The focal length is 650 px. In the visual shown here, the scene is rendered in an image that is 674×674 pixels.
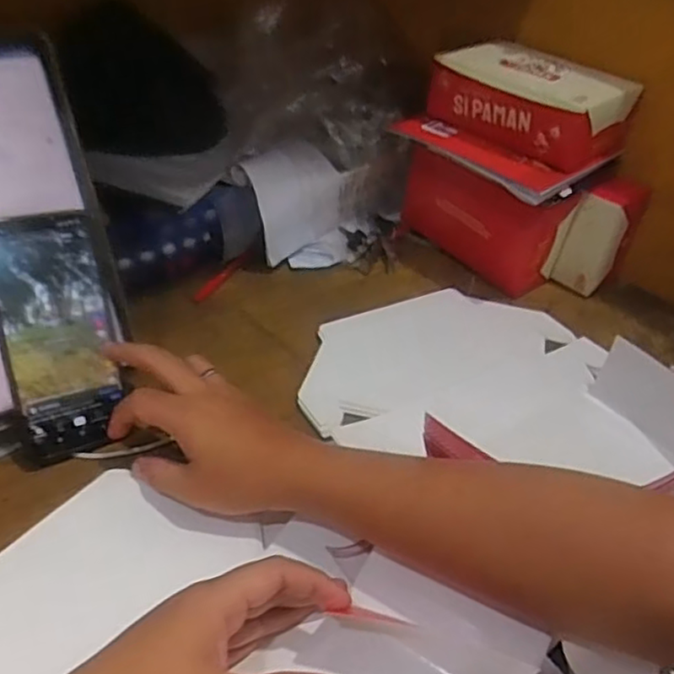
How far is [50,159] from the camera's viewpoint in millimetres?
465

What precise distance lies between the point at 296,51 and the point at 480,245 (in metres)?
0.295

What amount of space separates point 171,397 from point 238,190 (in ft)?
0.933

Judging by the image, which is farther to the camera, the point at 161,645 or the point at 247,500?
the point at 247,500

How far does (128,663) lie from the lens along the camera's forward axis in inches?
10.75

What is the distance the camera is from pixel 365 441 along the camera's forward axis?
0.510 meters

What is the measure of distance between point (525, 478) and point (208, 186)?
428mm

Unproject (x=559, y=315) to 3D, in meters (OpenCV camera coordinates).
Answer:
(0.233, -0.023, 0.679)

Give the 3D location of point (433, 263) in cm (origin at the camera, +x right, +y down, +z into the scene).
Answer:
(11.2, -8.5, 75.6)

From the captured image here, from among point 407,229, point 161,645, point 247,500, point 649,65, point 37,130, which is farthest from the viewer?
point 407,229

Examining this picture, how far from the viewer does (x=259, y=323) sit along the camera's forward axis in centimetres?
62.7

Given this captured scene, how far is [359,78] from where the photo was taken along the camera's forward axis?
2.290ft

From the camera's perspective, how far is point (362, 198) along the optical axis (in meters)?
0.777

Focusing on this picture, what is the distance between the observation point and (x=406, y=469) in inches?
14.75

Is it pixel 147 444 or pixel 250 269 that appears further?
pixel 250 269

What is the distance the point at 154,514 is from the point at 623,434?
0.376 m

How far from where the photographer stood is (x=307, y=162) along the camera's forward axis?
68.2 centimetres

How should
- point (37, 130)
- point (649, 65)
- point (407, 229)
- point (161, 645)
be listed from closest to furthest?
point (161, 645)
point (37, 130)
point (649, 65)
point (407, 229)

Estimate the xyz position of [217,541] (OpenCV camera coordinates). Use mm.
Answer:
(-79, 135, 426)

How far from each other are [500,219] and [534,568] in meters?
0.420

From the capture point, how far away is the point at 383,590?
0.396m

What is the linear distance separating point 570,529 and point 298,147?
1.607ft

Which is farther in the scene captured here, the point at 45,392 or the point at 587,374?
the point at 587,374
